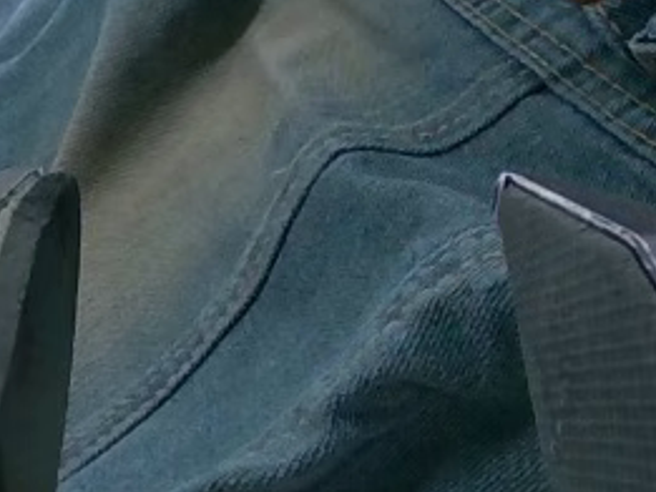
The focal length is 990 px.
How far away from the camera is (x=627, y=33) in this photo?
0.666ft

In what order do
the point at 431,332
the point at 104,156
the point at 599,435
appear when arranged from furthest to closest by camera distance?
the point at 104,156
the point at 431,332
the point at 599,435

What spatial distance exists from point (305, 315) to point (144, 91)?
13.2 cm

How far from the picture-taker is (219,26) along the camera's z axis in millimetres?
314

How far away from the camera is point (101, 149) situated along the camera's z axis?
1.043ft

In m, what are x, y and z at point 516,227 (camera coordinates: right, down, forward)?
(0.018, -0.002, 0.100)

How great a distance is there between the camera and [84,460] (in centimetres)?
24.2

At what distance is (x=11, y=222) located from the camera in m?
0.07

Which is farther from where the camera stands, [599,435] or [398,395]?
[398,395]

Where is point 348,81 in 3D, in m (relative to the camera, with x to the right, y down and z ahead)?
(0.005, -0.044, 0.262)

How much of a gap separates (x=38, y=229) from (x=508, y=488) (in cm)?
11.8

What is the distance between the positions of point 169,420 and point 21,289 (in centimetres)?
17.0

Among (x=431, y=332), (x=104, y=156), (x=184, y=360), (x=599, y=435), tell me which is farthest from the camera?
(x=104, y=156)

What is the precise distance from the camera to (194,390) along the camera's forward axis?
0.760 ft

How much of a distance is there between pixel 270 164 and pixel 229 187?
0.01 meters

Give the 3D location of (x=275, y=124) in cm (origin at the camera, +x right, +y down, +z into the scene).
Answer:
(-1.5, -3.4, 27.3)

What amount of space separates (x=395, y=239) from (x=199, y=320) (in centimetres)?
5.8

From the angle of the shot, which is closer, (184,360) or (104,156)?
(184,360)

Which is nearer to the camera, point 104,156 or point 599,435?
point 599,435

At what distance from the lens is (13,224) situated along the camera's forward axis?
72 millimetres

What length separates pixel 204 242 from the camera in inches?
10.30

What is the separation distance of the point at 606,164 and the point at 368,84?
0.256ft

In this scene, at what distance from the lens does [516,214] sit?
0.10 meters
